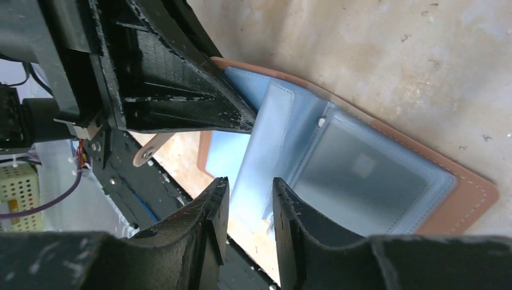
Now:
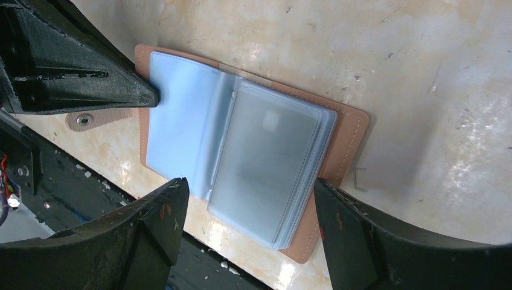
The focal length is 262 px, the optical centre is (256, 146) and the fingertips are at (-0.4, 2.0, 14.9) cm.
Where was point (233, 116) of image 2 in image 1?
[317, 148]
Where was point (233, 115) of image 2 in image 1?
[317, 147]
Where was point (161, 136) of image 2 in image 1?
[227, 149]
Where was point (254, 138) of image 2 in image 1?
[338, 179]
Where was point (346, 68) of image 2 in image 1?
[473, 124]
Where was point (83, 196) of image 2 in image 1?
[144, 181]
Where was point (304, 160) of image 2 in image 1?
[393, 220]
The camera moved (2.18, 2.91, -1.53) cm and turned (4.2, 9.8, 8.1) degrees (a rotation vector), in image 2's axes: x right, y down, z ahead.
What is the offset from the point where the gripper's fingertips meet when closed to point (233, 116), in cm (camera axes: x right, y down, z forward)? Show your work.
Same point in image 1: (317, 148)
Lens distortion: small
Without the rotation = (317, 148) rotated by (-4.2, -9.8, -8.1) degrees = (272, 162)
Shift in y = 162 - 116 = 46 px
Pixels from centre = 162 - 146 = 16 px
Depth = (focal length · move down - pixels from centre · move ahead) / shift = (262 · 2.91 - 16 · (-1.53)) / 46 = (762.42 - (-24.48)) / 46 = 786.9 / 46 = 17.1 cm
Right of the camera = (x - centre x) · depth / focal length = (233 - 256) · 17.1 / 262 = -1.5 cm
Down from the camera = (y - centre y) · depth / focal length = (116 - 146) · 17.1 / 262 = -2.0 cm
From the fingertips = (right, down, depth) - fingertips = (-1.5, -2.0, 17.1) - (-0.4, 2.0, 14.9) = (-1.1, -4.0, 2.2) cm
Would the fingertips close on that exact spot? no
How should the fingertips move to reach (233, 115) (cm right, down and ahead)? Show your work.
Same point in image 1: (317, 147)
Lens distortion: small
Without the rotation = (317, 147) rotated by (-4.2, -9.8, -8.1) degrees = (272, 161)
Shift in y = 161 - 115 = 46 px
Pixels from centre = 161 - 146 = 15 px
Depth = (focal length · move down - pixels from centre · move ahead) / shift = (262 · 2.91 - 15 · (-1.53)) / 46 = (762.42 - (-22.95)) / 46 = 785.37 / 46 = 17.1 cm
Right of the camera = (x - centre x) · depth / focal length = (233 - 256) · 17.1 / 262 = -1.5 cm
Down from the camera = (y - centre y) · depth / focal length = (115 - 146) · 17.1 / 262 = -2.0 cm
From the fingertips = (right, down, depth) - fingertips = (-1.5, -2.0, 17.1) - (-0.4, 2.0, 14.9) = (-1.1, -4.0, 2.2) cm
Would the fingertips close on that exact spot? no
